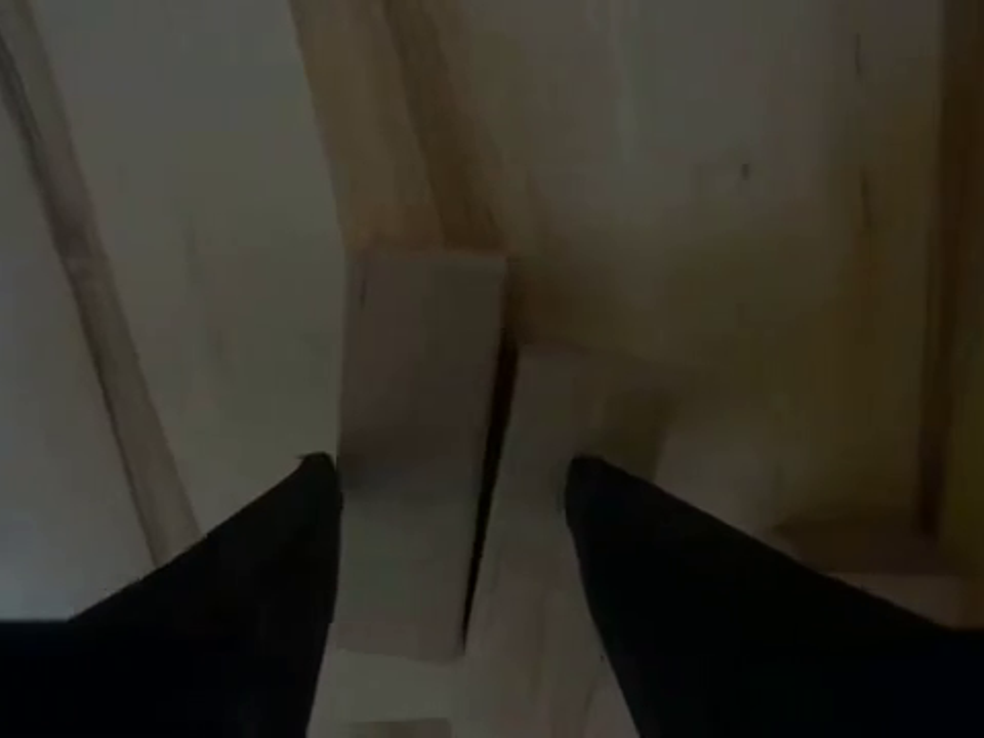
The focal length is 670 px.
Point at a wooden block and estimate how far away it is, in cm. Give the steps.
Pixel: (423, 296)
Edge pixels: (341, 450), (481, 458)
Apparent size = √((481 − 341)² + (458 − 450)²) = 140 px
Actual size ≈ 2.3 cm
Distance from the camera = focal length × actual size / apparent size = 670 × 2.3 / 140 = 11.0 cm
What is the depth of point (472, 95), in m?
0.102
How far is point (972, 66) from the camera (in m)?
0.093
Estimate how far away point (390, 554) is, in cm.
11.4
